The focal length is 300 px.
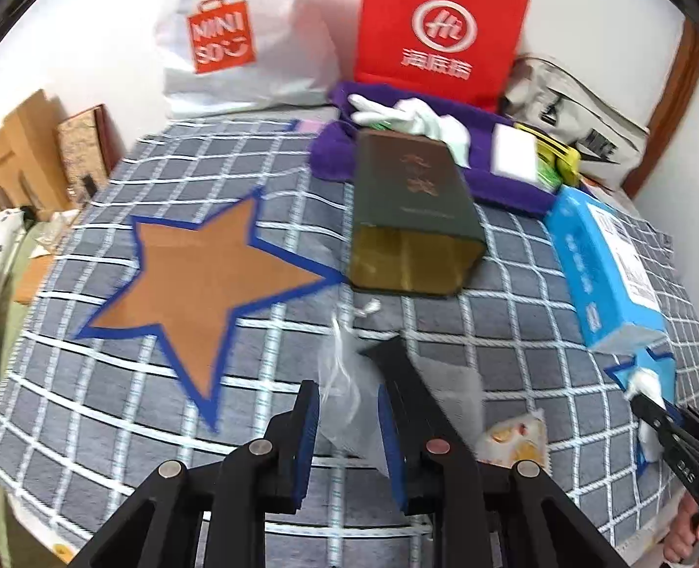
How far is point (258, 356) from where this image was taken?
0.167 metres

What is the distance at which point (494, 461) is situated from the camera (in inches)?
5.36

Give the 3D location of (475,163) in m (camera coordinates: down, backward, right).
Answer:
(-0.150, -0.324, 0.152)

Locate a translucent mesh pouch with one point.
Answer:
[348,395]

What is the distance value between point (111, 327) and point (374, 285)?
0.189 metres

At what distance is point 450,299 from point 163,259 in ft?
0.712

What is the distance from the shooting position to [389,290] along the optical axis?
0.203 meters

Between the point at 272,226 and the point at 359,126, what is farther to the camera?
the point at 359,126

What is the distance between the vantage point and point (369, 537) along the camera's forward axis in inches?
4.42

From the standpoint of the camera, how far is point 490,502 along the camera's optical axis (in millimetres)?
57

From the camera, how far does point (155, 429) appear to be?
0.132m

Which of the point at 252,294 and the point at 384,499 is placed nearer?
the point at 384,499

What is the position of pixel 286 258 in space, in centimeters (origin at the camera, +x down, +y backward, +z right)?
(-1.8, -20.8, -4.4)

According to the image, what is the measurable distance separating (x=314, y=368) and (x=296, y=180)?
0.171 m

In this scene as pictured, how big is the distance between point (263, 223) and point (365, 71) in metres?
0.315

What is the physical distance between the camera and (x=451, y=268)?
0.179 m

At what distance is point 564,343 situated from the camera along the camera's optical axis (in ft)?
0.640

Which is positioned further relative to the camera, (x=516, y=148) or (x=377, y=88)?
(x=377, y=88)
